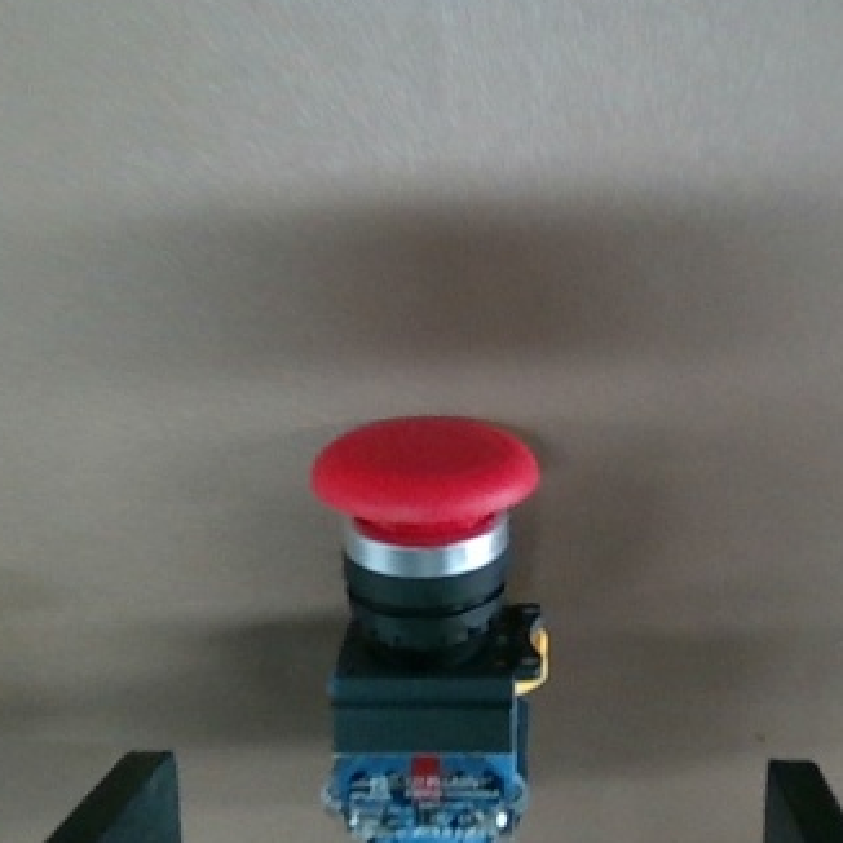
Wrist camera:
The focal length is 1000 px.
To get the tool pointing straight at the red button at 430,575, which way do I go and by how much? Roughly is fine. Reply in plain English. 1 cm left and 3 cm up, roughly.
